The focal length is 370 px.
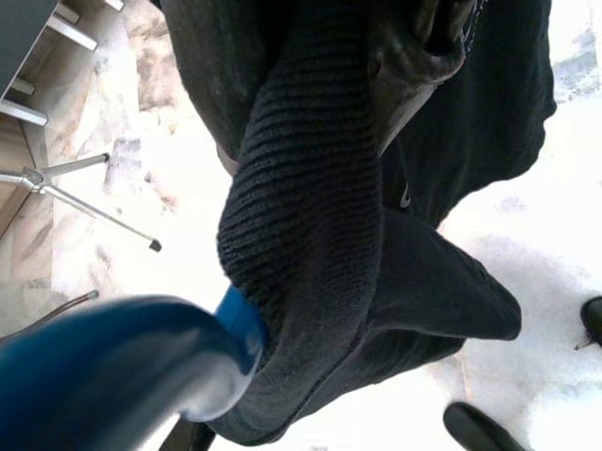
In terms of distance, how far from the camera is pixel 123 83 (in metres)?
1.292

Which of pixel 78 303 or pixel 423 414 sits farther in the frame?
pixel 78 303

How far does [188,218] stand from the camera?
104.3cm

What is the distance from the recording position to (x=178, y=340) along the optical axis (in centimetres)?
6.4

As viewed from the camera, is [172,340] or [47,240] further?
[47,240]

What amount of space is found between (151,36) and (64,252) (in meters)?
0.810

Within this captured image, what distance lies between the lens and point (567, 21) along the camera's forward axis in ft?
2.177

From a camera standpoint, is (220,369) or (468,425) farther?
(468,425)

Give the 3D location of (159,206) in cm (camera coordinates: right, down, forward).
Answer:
(-42.4, -7.6, 110.9)

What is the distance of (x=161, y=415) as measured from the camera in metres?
0.061

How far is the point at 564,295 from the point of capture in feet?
1.996

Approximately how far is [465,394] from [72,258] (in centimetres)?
127.1

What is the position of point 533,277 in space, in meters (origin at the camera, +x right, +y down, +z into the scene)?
(0.395, 0.078, 0.633)

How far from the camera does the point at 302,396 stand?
12.4 centimetres

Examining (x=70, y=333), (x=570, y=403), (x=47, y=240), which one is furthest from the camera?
(x=47, y=240)

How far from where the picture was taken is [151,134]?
117.6 centimetres

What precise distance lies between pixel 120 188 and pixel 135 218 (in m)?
0.142

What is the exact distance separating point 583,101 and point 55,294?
1576 millimetres

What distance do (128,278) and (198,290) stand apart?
0.949 ft

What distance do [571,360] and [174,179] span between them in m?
1.012

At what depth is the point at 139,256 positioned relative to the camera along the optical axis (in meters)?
1.119

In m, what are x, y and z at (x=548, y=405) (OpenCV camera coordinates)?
(0.399, 0.281, 0.599)

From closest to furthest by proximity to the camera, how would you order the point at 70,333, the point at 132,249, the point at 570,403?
the point at 70,333
the point at 570,403
the point at 132,249
